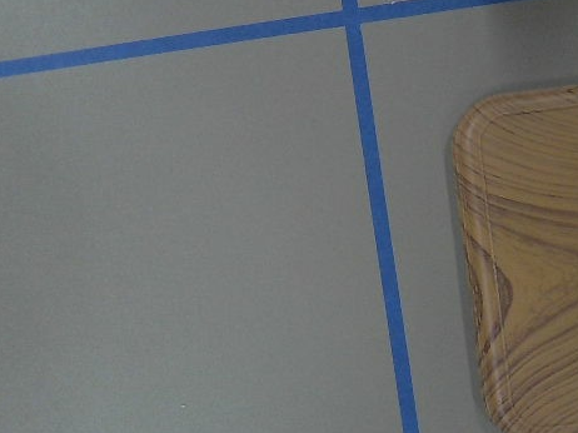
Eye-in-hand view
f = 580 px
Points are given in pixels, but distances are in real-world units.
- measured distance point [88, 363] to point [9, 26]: 8.9 inches
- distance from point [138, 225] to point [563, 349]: 11.0 inches
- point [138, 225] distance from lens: 15.2 inches
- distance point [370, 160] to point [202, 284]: 5.3 inches
